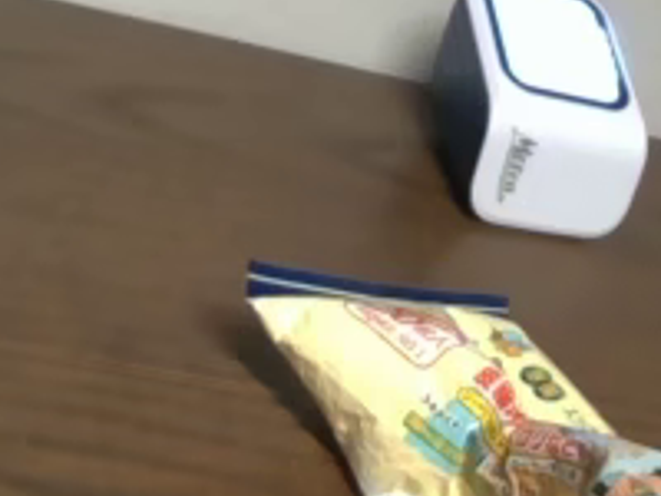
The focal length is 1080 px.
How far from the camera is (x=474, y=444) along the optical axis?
33.0 cm

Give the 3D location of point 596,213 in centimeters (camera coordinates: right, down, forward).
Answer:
(13.0, -1.7, 51.5)

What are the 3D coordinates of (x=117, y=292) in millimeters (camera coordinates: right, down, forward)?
(-74, 16, 391)

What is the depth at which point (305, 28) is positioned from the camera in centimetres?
60.8

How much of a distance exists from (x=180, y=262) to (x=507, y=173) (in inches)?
6.45

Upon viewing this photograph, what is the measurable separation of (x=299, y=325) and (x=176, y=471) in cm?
6.3

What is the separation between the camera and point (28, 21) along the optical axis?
0.550 metres

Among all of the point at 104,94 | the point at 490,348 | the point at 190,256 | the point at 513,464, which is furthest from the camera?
the point at 104,94

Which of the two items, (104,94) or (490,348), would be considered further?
(104,94)

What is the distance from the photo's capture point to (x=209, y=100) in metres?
0.535

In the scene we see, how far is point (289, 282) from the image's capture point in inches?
14.72

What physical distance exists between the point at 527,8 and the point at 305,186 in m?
0.147

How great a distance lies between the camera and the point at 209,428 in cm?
34.8

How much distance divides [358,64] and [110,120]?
0.180m

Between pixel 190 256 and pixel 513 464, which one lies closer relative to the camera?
pixel 513 464

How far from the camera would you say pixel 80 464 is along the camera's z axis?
321mm

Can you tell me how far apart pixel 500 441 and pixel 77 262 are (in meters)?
0.168

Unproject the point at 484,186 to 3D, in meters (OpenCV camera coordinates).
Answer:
(0.073, -0.028, 0.500)

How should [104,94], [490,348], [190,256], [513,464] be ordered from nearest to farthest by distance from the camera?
[513,464] → [490,348] → [190,256] → [104,94]

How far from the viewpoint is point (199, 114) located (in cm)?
52.2

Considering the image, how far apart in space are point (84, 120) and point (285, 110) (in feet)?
0.358

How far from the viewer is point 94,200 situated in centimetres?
43.7
